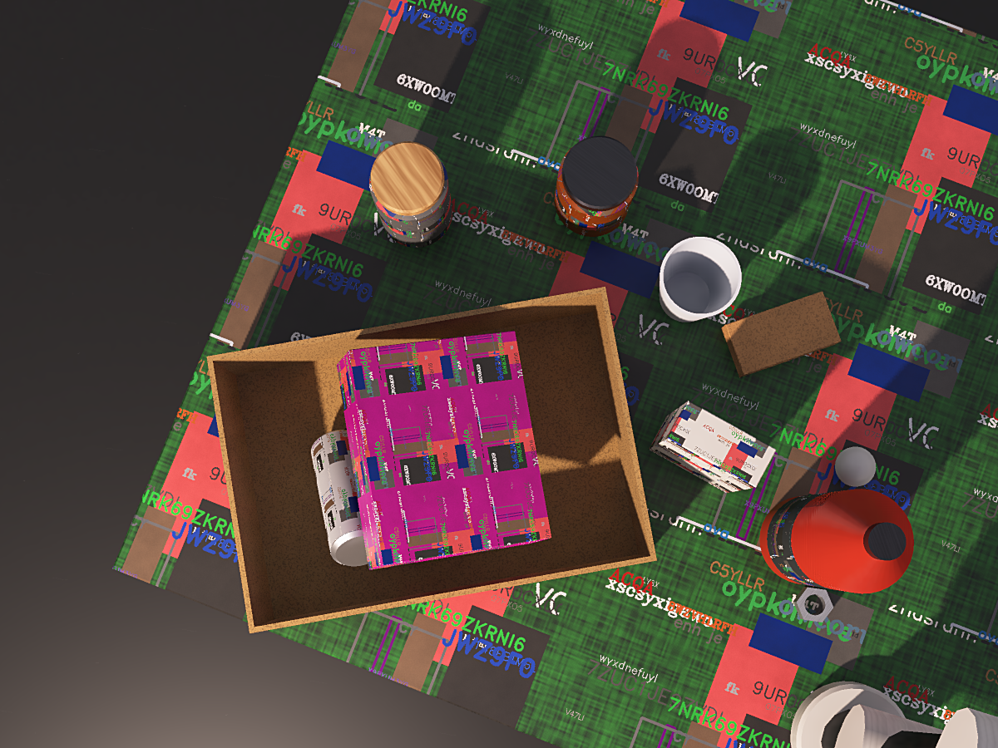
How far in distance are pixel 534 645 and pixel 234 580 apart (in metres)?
0.307

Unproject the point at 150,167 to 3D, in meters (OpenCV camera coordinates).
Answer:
(-0.542, -0.321, 2.199)

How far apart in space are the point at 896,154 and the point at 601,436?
42.7 centimetres

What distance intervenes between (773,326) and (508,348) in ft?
0.960

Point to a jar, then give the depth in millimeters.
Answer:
(412, 194), 1311 millimeters

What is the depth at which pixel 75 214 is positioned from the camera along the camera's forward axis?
7.186 ft

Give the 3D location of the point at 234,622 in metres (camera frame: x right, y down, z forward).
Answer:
(-0.395, 0.372, 2.120)

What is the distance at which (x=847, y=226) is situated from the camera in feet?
4.799

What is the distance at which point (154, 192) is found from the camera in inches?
86.39

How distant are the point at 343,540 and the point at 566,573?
0.208m

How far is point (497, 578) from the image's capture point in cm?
141.9

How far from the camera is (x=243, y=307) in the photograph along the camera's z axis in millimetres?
1453

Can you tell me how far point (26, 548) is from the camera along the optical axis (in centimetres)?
213.2

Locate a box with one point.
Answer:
[442, 448]

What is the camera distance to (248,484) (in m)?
1.402

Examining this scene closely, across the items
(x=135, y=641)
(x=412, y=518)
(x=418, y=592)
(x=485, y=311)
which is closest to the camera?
(x=412, y=518)

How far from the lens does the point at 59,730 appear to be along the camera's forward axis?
210.2 cm

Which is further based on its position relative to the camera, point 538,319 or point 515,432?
point 538,319

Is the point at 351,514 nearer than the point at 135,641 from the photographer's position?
Yes
